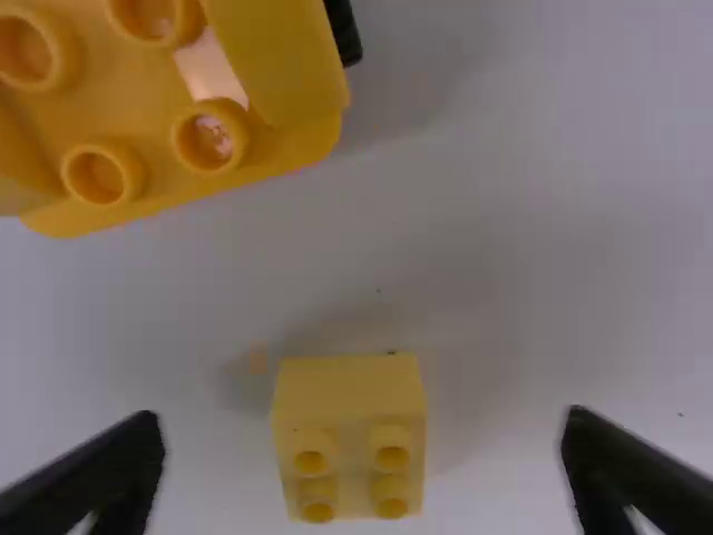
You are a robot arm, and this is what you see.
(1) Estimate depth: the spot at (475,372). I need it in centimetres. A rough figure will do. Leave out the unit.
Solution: 11
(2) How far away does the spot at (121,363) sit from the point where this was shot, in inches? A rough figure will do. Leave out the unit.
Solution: 4
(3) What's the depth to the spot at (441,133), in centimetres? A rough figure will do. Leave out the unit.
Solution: 8
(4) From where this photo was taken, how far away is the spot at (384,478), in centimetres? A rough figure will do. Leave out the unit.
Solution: 9
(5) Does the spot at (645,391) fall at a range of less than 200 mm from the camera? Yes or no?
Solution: Yes.
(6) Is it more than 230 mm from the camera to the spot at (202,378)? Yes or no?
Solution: No.
